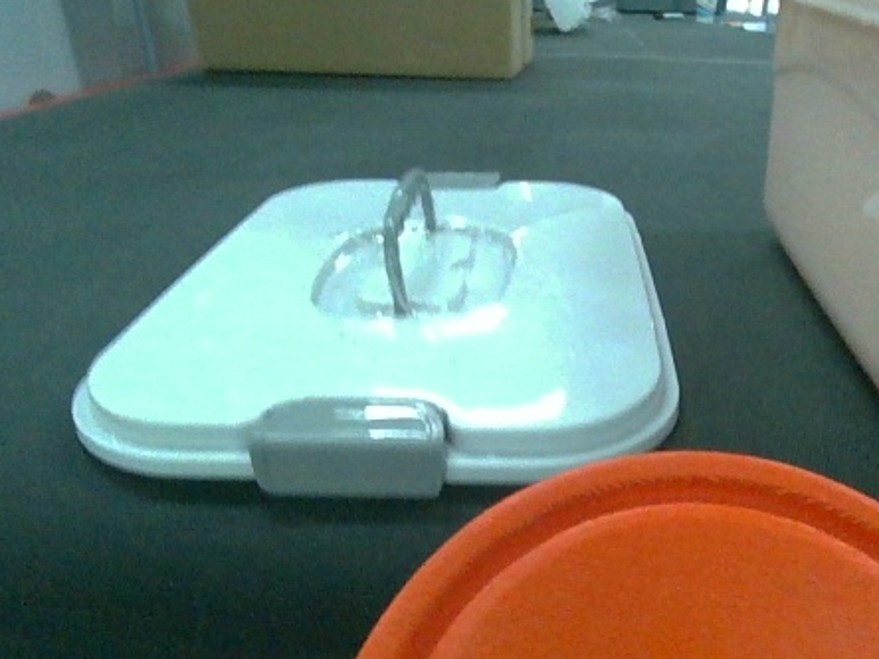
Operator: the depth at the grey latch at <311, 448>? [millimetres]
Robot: About 281 millimetres from the camera.
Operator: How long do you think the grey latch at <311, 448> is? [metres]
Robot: That's around 0.068 metres.
